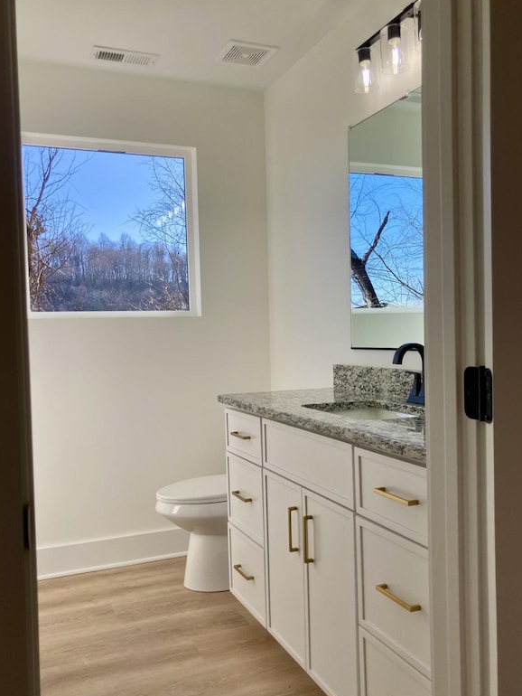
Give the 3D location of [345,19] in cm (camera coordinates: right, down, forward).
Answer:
(36, -140, 270)

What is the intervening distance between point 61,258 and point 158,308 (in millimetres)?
566

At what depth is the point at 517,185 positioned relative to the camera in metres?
1.05

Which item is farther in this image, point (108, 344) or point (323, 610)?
point (108, 344)

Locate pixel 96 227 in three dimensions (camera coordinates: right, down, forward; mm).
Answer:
(-865, -633, 3295)

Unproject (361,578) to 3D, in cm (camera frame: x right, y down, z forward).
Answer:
(27, 63, 171)

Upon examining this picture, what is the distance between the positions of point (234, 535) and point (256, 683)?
657 millimetres

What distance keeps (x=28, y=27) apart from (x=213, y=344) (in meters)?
1.74

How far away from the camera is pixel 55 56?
2.99 m

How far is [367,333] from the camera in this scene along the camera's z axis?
8.76ft

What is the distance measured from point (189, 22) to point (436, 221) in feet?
6.67

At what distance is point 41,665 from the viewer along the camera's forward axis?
7.46 feet

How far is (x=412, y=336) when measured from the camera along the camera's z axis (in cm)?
241

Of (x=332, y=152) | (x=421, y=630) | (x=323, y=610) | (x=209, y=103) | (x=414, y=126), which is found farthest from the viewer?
(x=209, y=103)

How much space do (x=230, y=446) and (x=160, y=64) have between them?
75.5 inches

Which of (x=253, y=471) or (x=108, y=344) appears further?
(x=108, y=344)

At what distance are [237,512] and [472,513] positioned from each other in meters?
1.66

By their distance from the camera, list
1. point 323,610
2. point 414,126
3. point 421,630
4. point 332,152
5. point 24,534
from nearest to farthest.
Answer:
point 24,534, point 421,630, point 323,610, point 414,126, point 332,152

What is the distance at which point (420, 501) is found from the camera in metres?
1.46

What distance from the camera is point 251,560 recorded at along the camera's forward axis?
8.18ft

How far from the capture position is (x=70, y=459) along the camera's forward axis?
3.18 metres

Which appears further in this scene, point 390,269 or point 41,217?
point 41,217

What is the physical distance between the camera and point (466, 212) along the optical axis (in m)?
1.07
